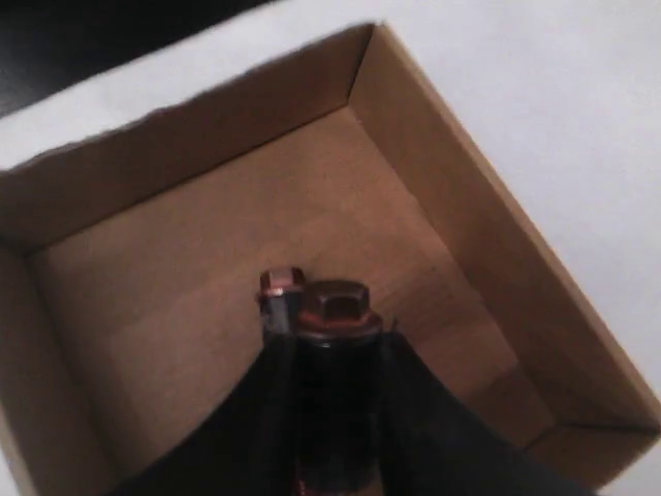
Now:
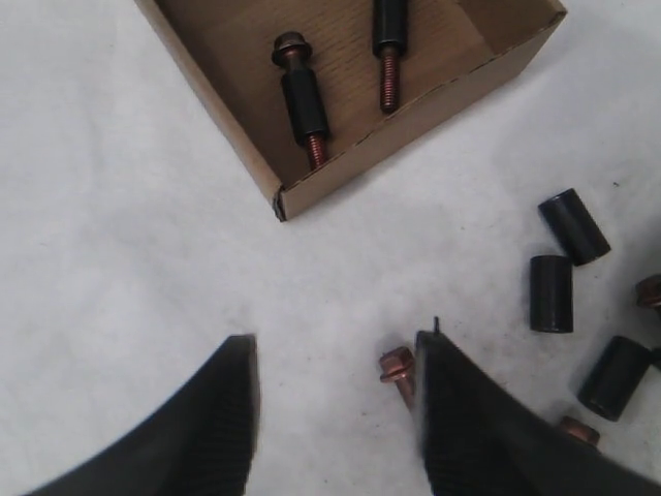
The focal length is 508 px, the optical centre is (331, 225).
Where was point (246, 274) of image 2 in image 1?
out of view
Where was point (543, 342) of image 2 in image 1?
out of view
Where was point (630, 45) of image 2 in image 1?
out of view
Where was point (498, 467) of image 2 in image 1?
on the gripper
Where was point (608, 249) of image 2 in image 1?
out of view
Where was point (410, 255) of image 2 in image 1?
out of view
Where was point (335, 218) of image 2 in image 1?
out of view
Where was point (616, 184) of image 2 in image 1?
out of view
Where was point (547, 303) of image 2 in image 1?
out of view
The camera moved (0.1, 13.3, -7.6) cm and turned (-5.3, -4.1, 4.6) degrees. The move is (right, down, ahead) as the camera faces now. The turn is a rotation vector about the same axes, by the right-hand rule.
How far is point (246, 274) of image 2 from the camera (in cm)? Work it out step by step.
Match in image 1: out of view, so can't triangulate
Depth by eye ≈ 24.7 cm
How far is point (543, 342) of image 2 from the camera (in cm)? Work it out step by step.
Match in image 1: out of view, so can't triangulate
Depth by eye ≈ 24.5 cm
